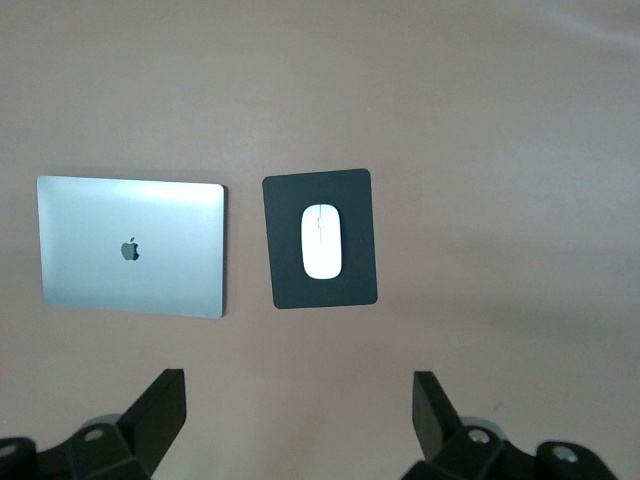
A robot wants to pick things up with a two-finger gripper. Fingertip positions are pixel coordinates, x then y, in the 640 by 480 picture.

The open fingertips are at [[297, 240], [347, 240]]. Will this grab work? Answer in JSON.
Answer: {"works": true}

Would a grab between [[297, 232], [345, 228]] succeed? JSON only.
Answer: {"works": true}

